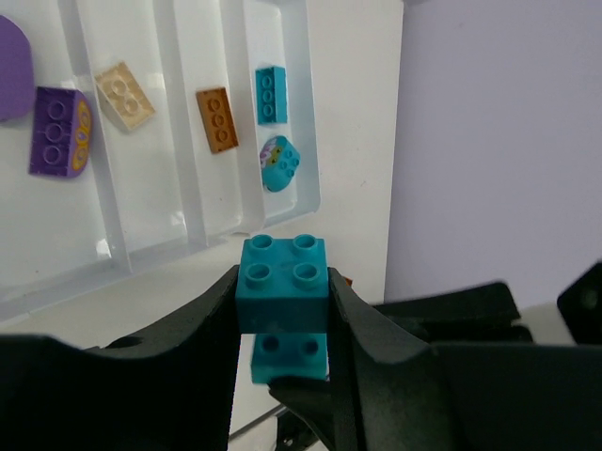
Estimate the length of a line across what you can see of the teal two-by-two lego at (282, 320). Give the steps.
True size ≈ 5.9 cm
Edges: (282, 239), (282, 376)
Size in pixels = 376 - 239 = 137 px
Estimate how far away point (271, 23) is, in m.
0.445
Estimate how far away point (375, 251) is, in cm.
72.8
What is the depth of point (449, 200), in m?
0.726
